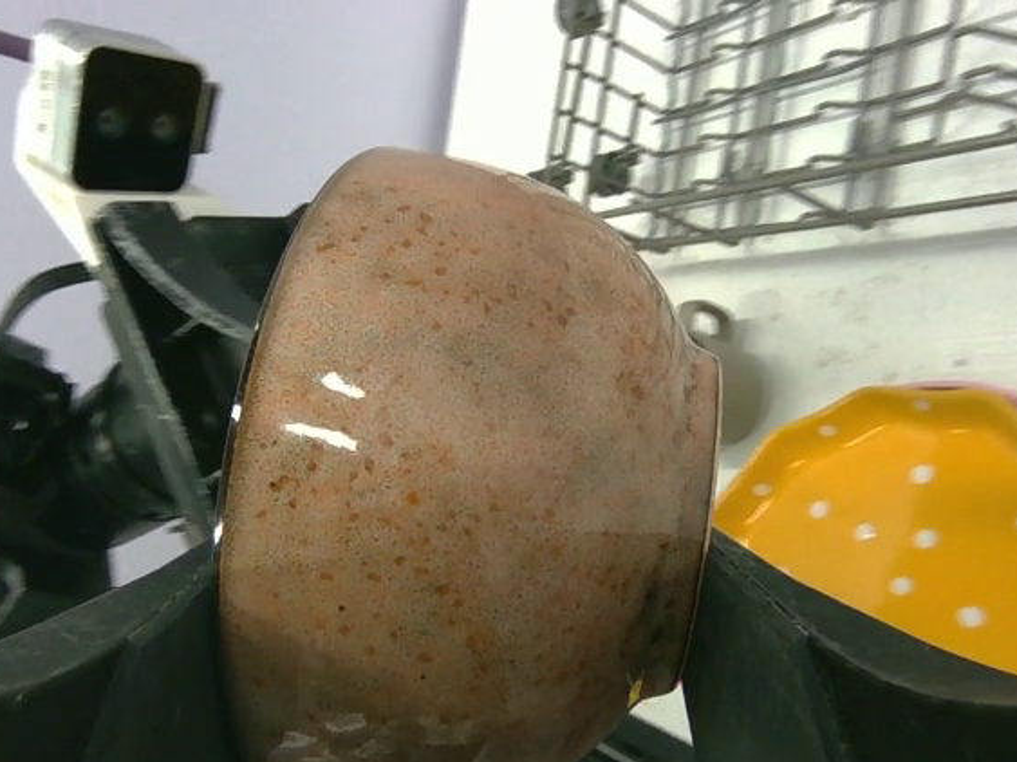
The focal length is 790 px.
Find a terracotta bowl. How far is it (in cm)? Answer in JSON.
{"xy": [465, 501], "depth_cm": 9.7}
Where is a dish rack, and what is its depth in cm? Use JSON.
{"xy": [752, 112], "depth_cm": 47.4}
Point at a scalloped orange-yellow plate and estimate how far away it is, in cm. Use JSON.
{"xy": [918, 501], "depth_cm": 32.0}
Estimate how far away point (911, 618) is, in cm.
31.0
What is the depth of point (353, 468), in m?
0.097
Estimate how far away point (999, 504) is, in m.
0.293
